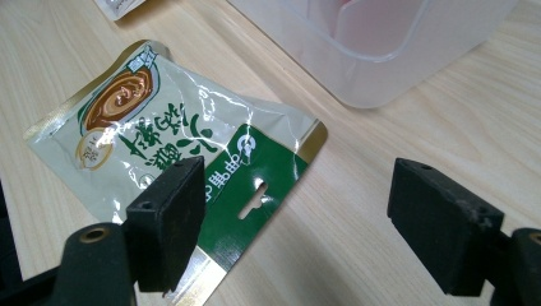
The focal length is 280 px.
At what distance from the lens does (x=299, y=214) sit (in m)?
0.15

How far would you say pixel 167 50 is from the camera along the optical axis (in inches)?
9.33

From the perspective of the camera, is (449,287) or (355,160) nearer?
(449,287)

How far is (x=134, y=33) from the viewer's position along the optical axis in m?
0.26

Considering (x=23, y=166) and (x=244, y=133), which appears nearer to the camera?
(x=244, y=133)

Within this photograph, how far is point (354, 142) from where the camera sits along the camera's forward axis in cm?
17.1

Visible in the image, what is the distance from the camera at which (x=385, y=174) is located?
0.517 ft

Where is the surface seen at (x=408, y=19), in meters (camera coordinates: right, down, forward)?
(0.060, -0.058, 0.119)

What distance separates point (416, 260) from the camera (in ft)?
0.44

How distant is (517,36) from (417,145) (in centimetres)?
12.5

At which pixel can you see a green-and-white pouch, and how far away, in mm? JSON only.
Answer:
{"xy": [172, 134], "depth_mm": 178}

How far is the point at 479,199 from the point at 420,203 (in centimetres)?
1.5

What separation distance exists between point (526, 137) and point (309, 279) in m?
0.15

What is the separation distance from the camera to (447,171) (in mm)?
154

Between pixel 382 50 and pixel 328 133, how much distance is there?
60 millimetres

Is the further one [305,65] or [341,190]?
[305,65]

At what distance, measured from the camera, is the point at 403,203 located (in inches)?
3.49

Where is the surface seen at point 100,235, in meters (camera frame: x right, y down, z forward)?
(-0.039, 0.019, 0.063)

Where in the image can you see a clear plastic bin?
(383, 58)
